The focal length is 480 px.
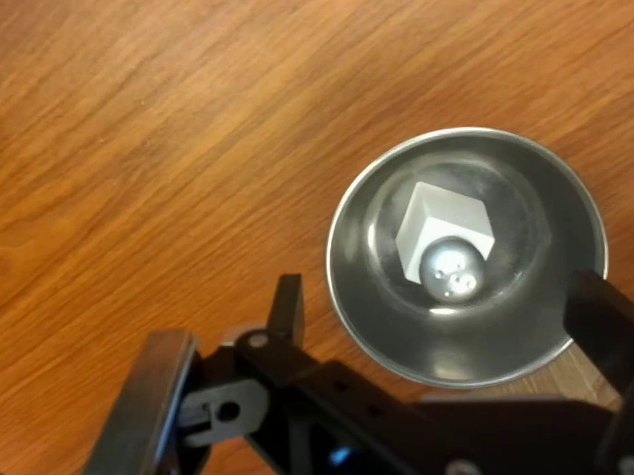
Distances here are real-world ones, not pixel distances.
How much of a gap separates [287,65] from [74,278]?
183 millimetres

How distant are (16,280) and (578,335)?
12.41 inches

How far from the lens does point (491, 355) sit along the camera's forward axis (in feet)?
0.728

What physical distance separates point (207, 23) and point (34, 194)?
5.67 inches

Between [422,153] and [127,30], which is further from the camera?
[127,30]

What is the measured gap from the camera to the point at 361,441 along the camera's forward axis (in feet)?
0.256

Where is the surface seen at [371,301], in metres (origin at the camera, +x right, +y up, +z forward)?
(0.027, -0.032, 0.241)

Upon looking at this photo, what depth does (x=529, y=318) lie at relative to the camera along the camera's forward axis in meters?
0.226

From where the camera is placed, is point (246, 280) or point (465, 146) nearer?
point (465, 146)

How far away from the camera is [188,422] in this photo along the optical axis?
0.093 m

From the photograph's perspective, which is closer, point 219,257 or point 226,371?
point 226,371

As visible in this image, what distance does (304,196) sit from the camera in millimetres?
262

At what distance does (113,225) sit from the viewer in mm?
290

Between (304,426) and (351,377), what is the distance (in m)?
0.013

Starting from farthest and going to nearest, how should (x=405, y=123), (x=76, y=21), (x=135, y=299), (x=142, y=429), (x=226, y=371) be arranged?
(x=135, y=299)
(x=76, y=21)
(x=405, y=123)
(x=226, y=371)
(x=142, y=429)

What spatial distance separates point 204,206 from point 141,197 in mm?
37

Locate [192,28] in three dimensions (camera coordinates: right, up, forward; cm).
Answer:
(-6.2, 10.5, 25.0)

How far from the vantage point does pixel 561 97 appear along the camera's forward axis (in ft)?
0.732

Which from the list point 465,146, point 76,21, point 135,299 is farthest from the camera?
point 135,299

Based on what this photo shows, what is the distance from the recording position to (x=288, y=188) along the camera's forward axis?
10.35 inches

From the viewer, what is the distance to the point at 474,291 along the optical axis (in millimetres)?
243

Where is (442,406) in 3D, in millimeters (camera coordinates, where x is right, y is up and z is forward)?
(24, -33, 93)

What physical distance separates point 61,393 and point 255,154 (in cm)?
21.4
